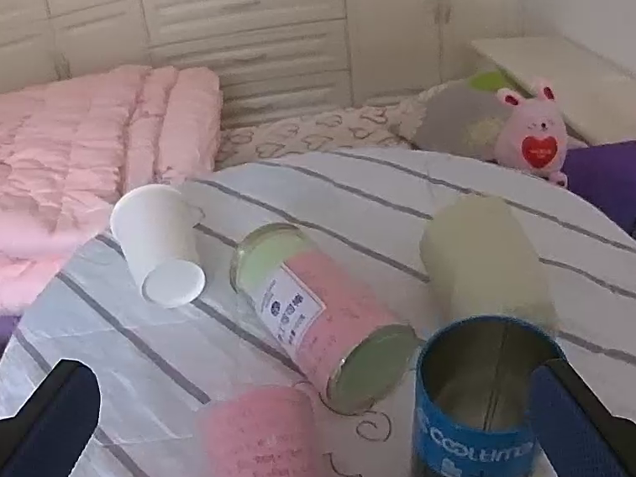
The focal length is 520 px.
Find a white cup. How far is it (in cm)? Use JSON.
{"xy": [150, 221], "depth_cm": 39.8}
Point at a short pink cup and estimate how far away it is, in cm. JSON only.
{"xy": [262, 445], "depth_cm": 23.3}
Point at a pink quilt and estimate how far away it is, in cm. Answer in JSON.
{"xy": [15, 180], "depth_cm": 98.3}
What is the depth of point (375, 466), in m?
0.270
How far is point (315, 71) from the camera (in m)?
2.049
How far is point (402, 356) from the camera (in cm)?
30.9
